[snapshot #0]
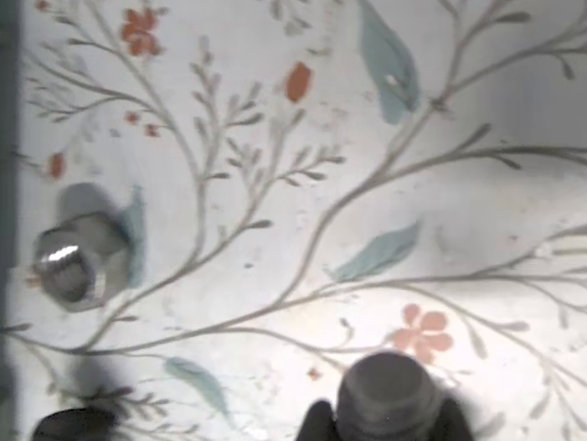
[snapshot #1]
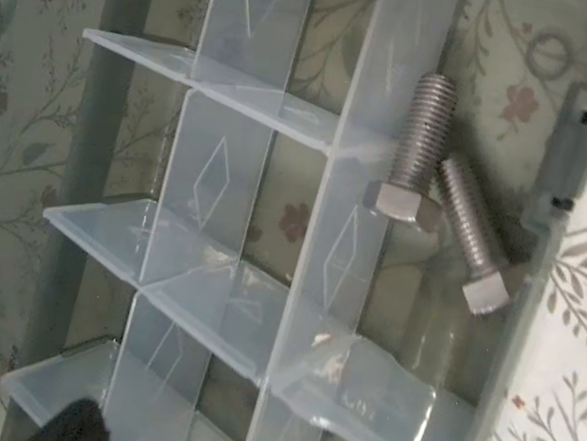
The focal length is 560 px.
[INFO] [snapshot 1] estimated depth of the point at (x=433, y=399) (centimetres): 20.8
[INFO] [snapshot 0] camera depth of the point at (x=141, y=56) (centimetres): 15.8
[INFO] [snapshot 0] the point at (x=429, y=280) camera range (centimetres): 14.4
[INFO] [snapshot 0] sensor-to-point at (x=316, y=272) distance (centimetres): 15.8
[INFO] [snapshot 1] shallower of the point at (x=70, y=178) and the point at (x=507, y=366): point at (x=507, y=366)
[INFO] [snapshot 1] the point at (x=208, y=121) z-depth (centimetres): 21.4
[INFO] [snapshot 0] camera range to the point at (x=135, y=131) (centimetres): 16.8
